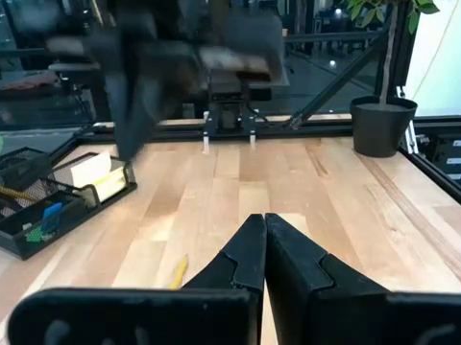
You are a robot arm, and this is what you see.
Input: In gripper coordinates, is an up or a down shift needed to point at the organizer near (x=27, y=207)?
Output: down
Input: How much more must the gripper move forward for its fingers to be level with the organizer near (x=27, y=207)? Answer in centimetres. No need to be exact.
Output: 30
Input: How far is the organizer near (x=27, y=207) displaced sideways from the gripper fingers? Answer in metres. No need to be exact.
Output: 0.30 to the left
